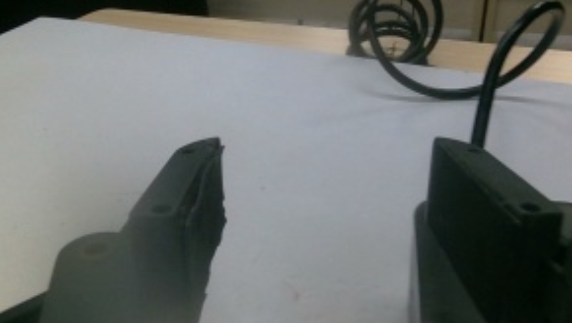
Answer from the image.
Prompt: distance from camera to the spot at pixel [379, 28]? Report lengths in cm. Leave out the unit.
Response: 42.6

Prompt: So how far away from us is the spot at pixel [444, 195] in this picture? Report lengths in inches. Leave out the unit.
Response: 3.7

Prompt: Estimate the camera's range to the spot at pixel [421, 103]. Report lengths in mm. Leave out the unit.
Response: 310

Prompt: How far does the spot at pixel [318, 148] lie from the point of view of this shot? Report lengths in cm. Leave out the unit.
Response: 28.4

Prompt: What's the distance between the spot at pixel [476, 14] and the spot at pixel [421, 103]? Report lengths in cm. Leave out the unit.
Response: 120.4

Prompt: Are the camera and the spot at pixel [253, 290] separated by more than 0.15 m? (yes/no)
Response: yes

